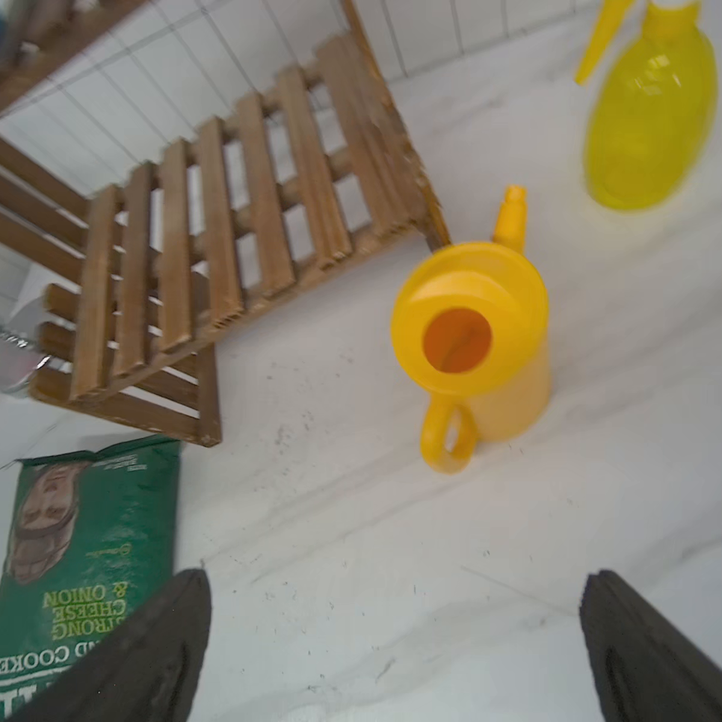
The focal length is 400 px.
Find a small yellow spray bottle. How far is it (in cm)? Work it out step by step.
Pixel: (651, 118)
Edge pixels: (604, 84), (709, 128)
Size in the image = sqrt((709 - 604)**2 + (128 - 84)**2) = 114 px
Actual size ~ 8.1 cm
Distance = focal length * actual size / size in the image = 400 * 8.1 / 114 = 28.4 cm
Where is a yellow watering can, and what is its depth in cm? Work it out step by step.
Pixel: (470, 314)
Edge pixels: (394, 348), (547, 315)
Size in the image = sqrt((547 - 394)**2 + (348 - 315)**2) = 157 px
Actual size ~ 8.8 cm
Distance = focal length * actual size / size in the image = 400 * 8.8 / 157 = 22.4 cm
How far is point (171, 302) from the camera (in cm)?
29.1
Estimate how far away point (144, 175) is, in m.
0.363
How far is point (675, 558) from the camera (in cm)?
26.1
